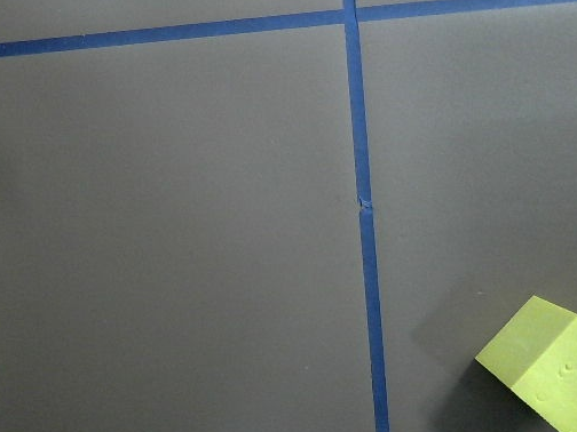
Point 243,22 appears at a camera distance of 14.9 in.
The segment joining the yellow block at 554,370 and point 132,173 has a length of 12.0 in.
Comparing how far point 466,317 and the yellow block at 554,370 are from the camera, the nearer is the yellow block at 554,370.
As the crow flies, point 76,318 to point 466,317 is 11.2 in.
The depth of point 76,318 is 15.2 in.
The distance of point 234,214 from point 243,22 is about 5.4 in.
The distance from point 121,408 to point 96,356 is 1.7 in.
